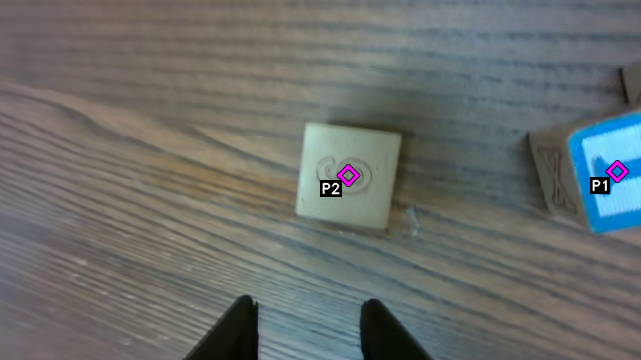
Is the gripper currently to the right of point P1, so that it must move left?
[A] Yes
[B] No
[B] No
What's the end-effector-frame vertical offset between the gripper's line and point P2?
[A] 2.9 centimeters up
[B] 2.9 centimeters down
[A] 2.9 centimeters up
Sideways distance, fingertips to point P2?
1.0 centimeters to the right
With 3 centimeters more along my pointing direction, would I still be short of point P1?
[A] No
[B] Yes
[A] No
